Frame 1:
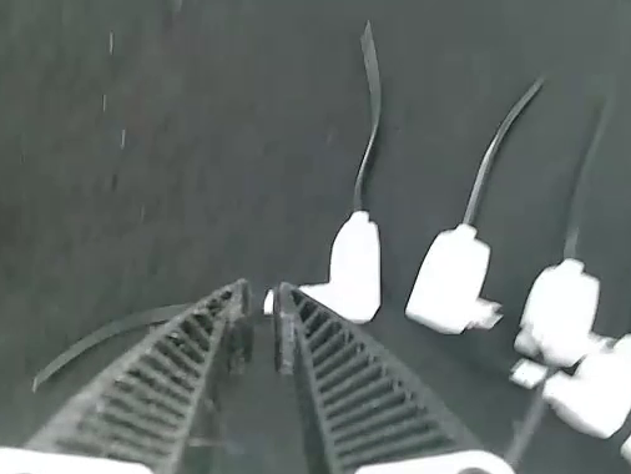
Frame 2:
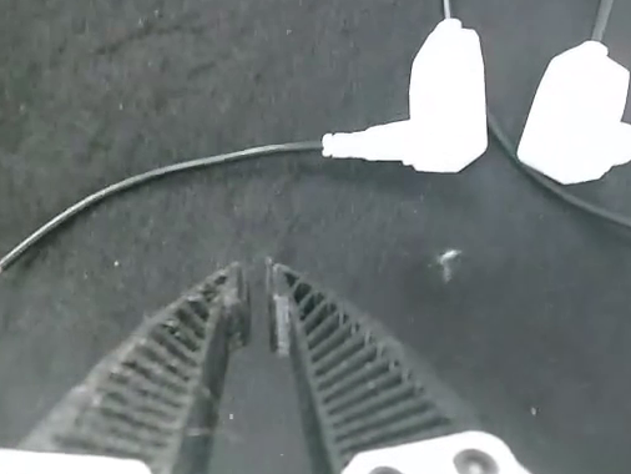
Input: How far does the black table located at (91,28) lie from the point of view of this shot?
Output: 0.212 m
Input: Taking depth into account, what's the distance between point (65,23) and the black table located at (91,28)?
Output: 0.010 m
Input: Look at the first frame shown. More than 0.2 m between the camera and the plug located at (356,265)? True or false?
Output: true
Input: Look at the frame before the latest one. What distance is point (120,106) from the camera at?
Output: 0.318 m
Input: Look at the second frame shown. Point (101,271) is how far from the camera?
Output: 0.207 m
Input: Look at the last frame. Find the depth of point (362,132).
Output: 0.224 m
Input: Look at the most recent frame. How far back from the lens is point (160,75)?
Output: 0.215 m
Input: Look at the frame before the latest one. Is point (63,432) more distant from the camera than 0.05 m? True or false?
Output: true
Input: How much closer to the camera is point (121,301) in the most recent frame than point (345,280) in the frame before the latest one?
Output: 0.122 m
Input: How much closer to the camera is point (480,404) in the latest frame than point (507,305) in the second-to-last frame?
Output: 0.122 m
